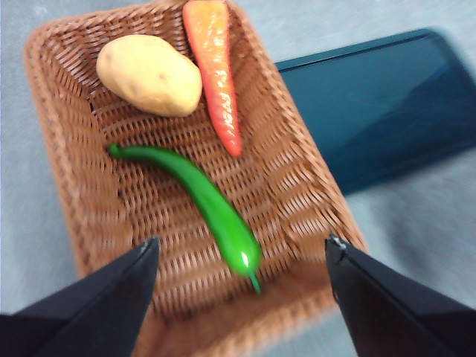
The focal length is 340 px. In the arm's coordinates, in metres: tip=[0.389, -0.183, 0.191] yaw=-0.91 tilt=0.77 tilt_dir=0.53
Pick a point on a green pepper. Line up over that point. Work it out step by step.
Green pepper: pixel (201, 197)
Where the gripper would land: (219, 288)
Error right in the picture: about -0.018 m
Error up in the picture: about 0.068 m
Picture right, in the arm's axes = (cos(yaw), sin(yaw)) = (cos(-0.91), sin(-0.91)) = (0.614, -0.790)
Picture up, in the arm's axes = (-sin(yaw), cos(yaw)) = (0.790, 0.614)
Move = error right * picture right + error up * picture up = -0.018 * (0.614, -0.790) + 0.068 * (0.790, 0.614) = (0.043, 0.056) m
New position = tip + move = (0.389, -0.183) + (0.043, 0.056) = (0.432, -0.127) m
Length of the move = sqrt(0.043^2 + 0.056^2) = 0.071 m
Already lined up (within 0.02 m)? 0.071 >= 0.02, so no
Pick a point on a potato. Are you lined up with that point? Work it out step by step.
Potato: pixel (149, 74)
Where the gripper would land: (219, 288)
Error right in the picture: about -0.067 m
Error up in the picture: about 0.167 m
Picture right, in the arm's axes = (cos(yaw), sin(yaw)) = (cos(-0.91), sin(-0.91)) = (0.614, -0.790)
Picture up, in the arm's axes = (-sin(yaw), cos(yaw)) = (0.790, 0.614)
Move = error right * picture right + error up * picture up = -0.067 * (0.614, -0.790) + 0.167 * (0.790, 0.614) = (0.091, 0.155) m
New position = tip + move = (0.389, -0.183) + (0.091, 0.155) = (0.480, -0.028) m
Length of the move = sqrt(0.091^2 + 0.155^2) = 0.180 m
Lined up (within 0.02 m)? 0.180 >= 0.02, so no
